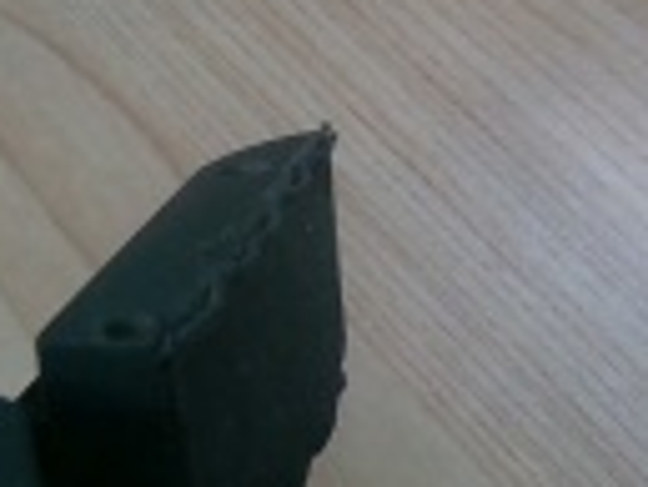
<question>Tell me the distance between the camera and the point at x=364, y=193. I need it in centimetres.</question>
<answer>14.0 cm</answer>
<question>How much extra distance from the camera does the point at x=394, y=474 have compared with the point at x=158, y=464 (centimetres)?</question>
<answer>5.5 cm</answer>
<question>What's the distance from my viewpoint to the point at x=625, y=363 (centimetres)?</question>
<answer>12.2 cm</answer>
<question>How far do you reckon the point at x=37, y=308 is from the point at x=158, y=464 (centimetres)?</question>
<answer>8.0 cm</answer>
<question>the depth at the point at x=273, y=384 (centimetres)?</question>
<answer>8.4 cm</answer>
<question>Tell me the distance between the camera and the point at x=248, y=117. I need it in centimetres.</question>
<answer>14.9 cm</answer>
